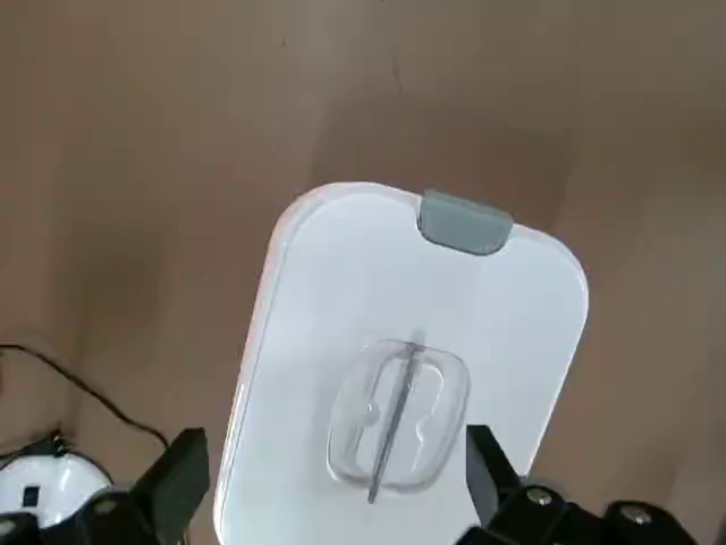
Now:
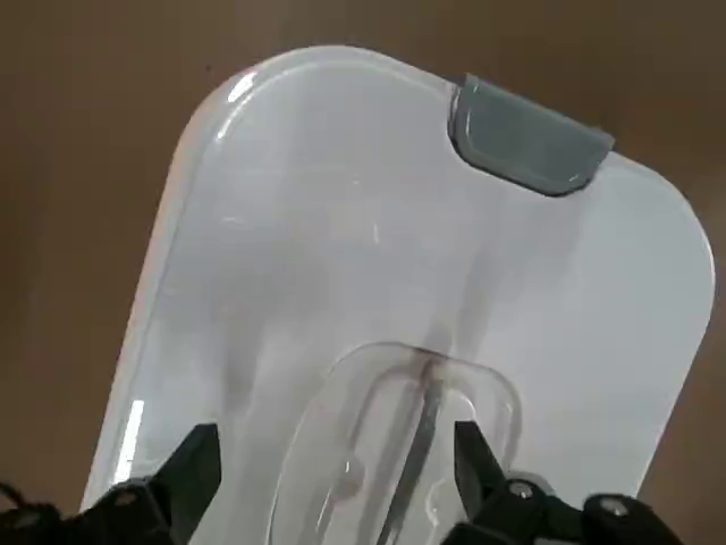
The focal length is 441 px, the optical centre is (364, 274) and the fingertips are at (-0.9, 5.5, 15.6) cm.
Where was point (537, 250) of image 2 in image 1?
[474, 286]
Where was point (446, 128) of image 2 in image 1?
[416, 223]
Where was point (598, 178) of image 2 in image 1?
[508, 244]
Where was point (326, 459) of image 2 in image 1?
[358, 403]
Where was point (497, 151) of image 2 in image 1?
[445, 235]
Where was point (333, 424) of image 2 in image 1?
[361, 384]
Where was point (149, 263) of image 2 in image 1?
[257, 313]
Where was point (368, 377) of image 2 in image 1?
[379, 358]
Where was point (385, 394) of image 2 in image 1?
[389, 367]
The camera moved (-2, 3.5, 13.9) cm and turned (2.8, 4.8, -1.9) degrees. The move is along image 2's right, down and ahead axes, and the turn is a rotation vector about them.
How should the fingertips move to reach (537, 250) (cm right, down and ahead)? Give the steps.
Same point in image 1: (474, 286)
Lens distortion: small
Corrected for the turn = (474, 286) rotated by (-2.8, -4.8, 1.9) degrees = (435, 310)
Disparity in x = 435 - 537 = -102 px
Pixels from centre = 435 - 364 = 71 px
Depth = (focal length * move right - pixels from centre * move ahead) / disparity = (441 * (-2) - 71 * 13.9) / (-102) = (-882 - 986.9) / (-102) = -1868.9 / (-102) = 18.3 cm
Right of the camera = (x - centre x) * depth / focal length = (537 - 364) * 18.3 / 441 = 7.2 cm
Down from the camera = (y - centre y) * depth / focal length = (250 - 274) * 18.3 / 441 = -1.0 cm
From the fingertips = (right, down, depth) - fingertips = (7.2, -1.0, 18.3) - (-0.9, 5.5, 15.6) = (8.1, -6.5, 2.7) cm
Between the fingers? no
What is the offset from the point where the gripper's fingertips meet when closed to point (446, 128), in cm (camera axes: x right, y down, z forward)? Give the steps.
Same point in image 1: (416, 223)
Lens distortion: small
Corrected for the turn = (416, 223) rotated by (-2.8, -4.8, 1.9) degrees = (380, 246)
Disparity in y = 246 - 128 = 118 px
Pixels from centre = 246 - 274 = -28 px
Depth = (focal length * move down - pixels from centre * move ahead) / disparity = (441 * 3.5 - (-28) * 13.9) / 118 = (1543.5 - (-389.2)) / 118 = 1932.7 / 118 = 16.4 cm
Right of the camera = (x - centre x) * depth / focal length = (446 - 364) * 16.4 / 441 = 3.0 cm
Down from the camera = (y - centre y) * depth / focal length = (128 - 274) * 16.4 / 441 = -5.4 cm
From the fingertips = (right, down, depth) - fingertips = (3.0, -5.4, 16.4) - (-0.9, 5.5, 15.6) = (3.9, -10.9, 0.8) cm
Between the fingers? no
